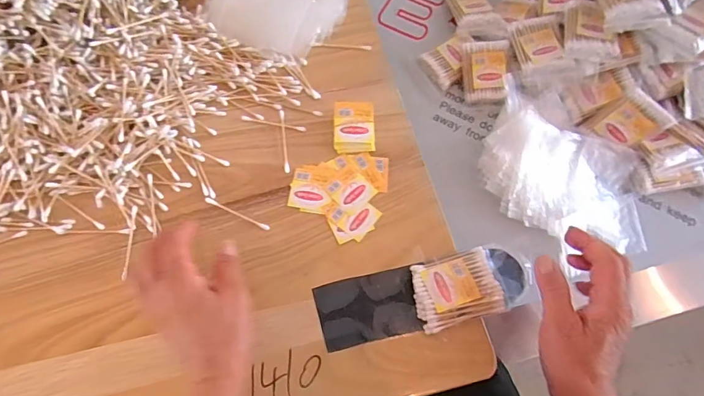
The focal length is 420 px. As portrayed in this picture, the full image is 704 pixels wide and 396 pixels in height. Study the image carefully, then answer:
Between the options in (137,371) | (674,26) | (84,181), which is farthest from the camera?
(674,26)

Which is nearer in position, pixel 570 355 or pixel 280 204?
pixel 570 355

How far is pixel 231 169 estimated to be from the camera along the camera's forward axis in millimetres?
422

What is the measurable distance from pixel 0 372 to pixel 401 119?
44.2cm

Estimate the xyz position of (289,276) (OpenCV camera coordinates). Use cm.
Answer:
(-6.0, 7.4, 39.2)

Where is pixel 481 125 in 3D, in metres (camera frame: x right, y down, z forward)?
(0.159, -0.090, 0.530)

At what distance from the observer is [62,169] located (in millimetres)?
393

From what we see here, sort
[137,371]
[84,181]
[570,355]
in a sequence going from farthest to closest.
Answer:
[84,181] → [137,371] → [570,355]

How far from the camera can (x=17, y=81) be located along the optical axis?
395 millimetres

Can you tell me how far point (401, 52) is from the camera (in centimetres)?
56.0

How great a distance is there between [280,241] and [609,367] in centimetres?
28.4

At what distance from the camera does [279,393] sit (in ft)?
1.17

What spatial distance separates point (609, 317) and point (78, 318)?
0.44 metres

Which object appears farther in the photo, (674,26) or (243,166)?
(674,26)

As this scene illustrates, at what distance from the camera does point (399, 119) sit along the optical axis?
0.45 meters

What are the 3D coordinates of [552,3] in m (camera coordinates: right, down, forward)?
(0.244, -0.239, 0.533)

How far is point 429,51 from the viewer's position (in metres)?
0.54

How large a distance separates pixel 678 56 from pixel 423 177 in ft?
1.01

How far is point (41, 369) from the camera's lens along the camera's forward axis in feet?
1.13

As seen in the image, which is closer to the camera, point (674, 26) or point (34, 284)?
point (34, 284)

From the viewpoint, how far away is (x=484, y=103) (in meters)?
0.53

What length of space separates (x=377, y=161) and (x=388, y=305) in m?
0.15

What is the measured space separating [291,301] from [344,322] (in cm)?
5.3
